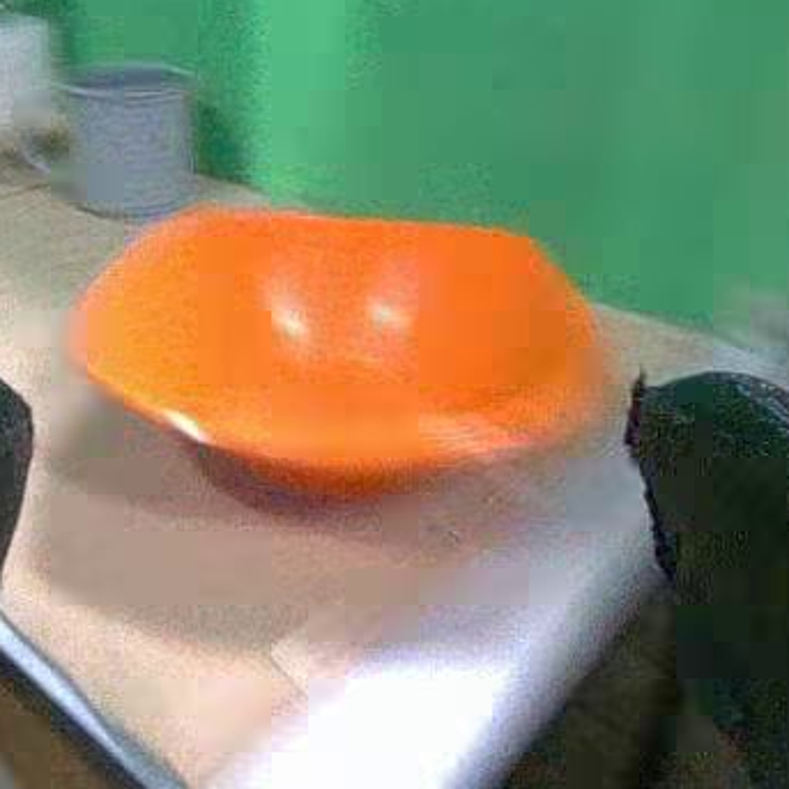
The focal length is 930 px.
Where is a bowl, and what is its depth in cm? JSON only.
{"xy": [327, 348], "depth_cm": 41.1}
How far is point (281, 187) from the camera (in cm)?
60.0
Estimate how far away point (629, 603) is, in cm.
29.6
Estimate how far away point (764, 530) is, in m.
0.077
